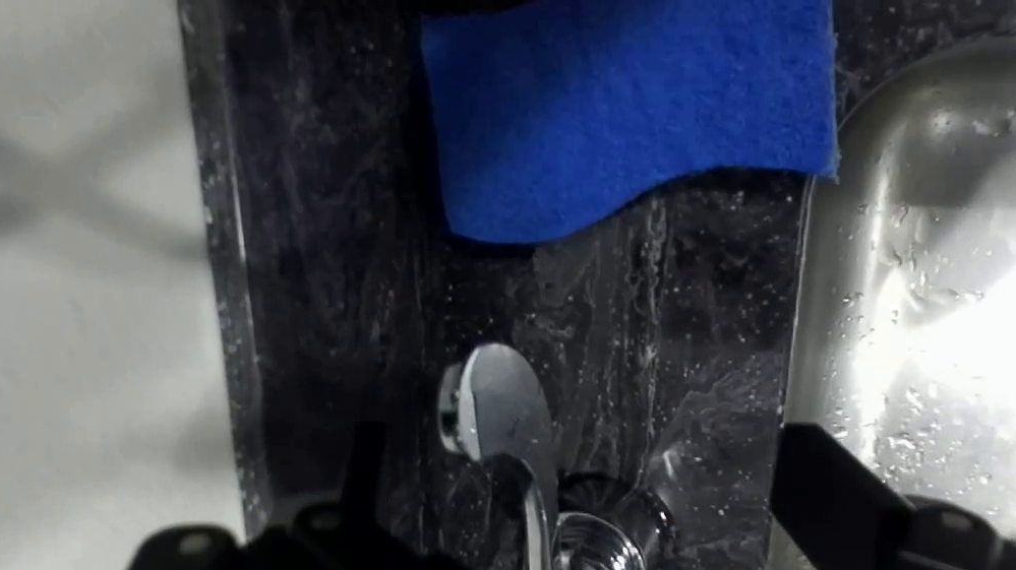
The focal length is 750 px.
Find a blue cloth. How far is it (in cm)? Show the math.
Location: (626, 111)
Edges: (432, 121), (835, 121)
Apparent span = 835 − 432 = 403 px
True span ≈ 11.2 cm
Depth = focal length × true span / apparent span = 750 × 11.2 / 403 = 20.8 cm
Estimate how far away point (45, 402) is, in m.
0.16
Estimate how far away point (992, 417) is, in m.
0.33
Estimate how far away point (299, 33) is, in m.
0.19
